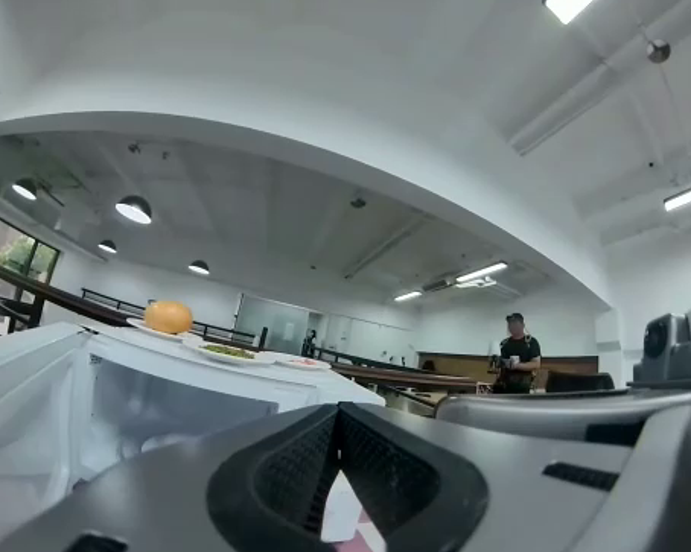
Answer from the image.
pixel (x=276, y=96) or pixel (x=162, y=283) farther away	Pixel (x=162, y=283)
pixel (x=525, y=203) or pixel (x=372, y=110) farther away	Pixel (x=525, y=203)
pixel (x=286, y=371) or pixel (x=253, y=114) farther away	Pixel (x=253, y=114)
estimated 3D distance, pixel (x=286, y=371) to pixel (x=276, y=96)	6 ft
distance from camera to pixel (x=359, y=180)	5 ft
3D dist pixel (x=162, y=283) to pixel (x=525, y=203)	22 ft
